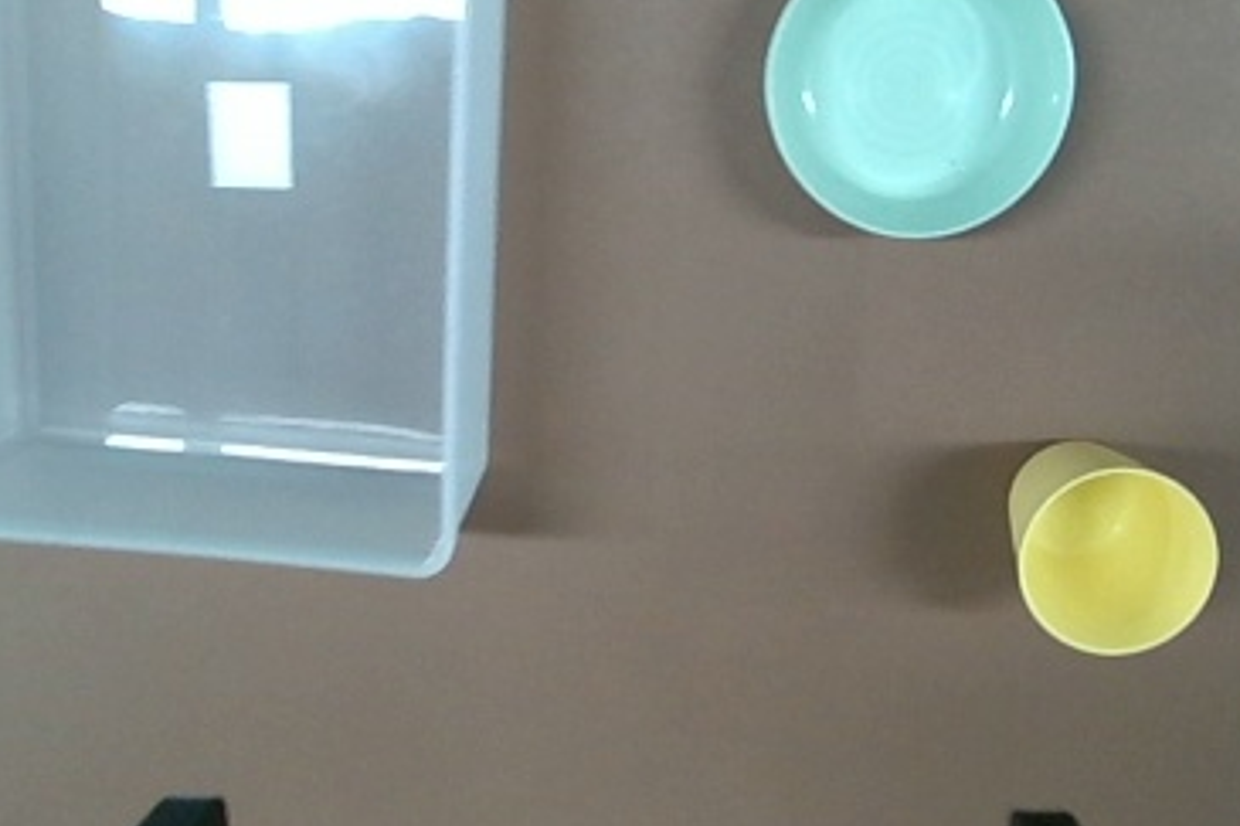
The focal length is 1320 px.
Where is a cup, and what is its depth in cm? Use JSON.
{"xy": [1116, 548], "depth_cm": 57.8}
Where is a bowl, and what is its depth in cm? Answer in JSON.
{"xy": [922, 79], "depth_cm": 55.6}
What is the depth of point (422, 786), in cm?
63.6
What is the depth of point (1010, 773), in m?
0.618
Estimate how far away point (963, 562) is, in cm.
59.9
